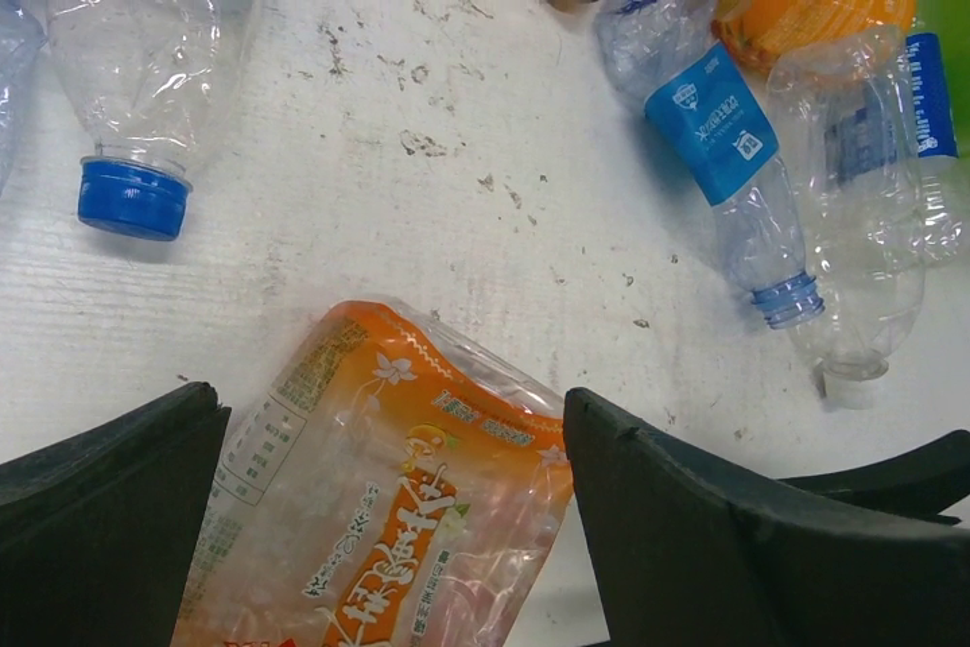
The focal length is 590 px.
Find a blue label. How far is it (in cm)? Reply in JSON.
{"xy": [703, 111], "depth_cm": 27.8}
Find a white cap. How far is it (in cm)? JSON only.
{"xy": [850, 391], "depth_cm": 34.7}
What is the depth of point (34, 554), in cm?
7.6
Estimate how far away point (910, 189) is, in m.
0.342
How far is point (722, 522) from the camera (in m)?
0.073
